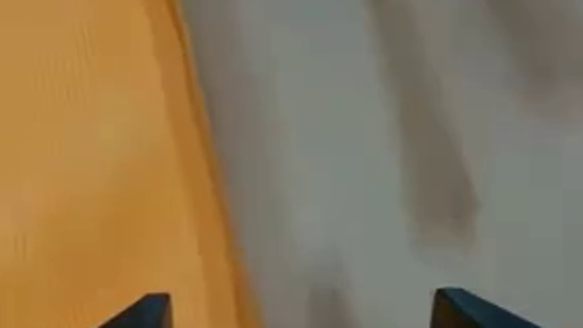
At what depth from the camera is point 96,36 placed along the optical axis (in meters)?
0.195

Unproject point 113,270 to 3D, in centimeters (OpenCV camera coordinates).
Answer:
(-4.6, 2.7, 16.6)

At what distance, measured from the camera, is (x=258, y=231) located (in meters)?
0.171

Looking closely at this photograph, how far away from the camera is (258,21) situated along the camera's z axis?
195 mm

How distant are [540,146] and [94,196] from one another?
4.60 inches

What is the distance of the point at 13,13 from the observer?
200 millimetres

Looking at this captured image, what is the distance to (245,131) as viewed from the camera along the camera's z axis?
0.182m

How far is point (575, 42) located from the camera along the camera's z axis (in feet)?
0.623

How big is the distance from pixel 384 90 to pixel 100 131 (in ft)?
0.257

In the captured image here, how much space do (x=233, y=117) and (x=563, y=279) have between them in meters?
0.092

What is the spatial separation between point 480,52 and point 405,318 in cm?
7.6

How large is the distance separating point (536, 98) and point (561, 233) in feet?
0.122

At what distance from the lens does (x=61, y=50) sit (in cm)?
19.4

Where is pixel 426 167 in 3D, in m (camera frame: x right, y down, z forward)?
(0.034, 0.001, 0.177)

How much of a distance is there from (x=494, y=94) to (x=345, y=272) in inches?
2.49

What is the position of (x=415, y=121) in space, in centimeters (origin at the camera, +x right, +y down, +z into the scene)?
(3.2, -1.1, 18.2)

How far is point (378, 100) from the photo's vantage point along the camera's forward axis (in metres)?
0.184

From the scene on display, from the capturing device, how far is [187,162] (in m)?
0.177
